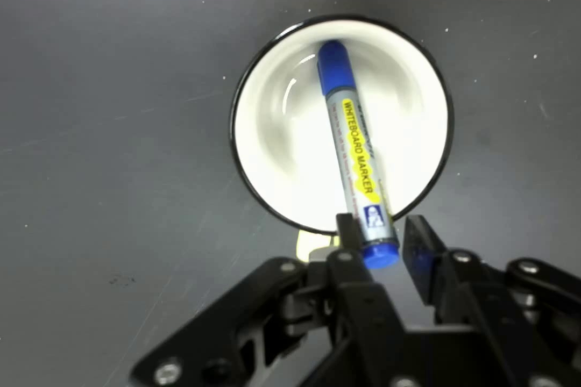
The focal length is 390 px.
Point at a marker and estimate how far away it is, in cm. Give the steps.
Pixel: (356, 147)
Opposite edges: (337, 159), (372, 149)
Apparent span = √((372 - 337)² + (159 - 149)²) = 36 px
Real span ≈ 1.6 cm
Distance = focal length · real span / apparent span = 390 · 1.6 / 36 = 17.3 cm
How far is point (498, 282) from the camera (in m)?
0.12
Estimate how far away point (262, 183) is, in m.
0.18
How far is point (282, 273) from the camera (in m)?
0.12
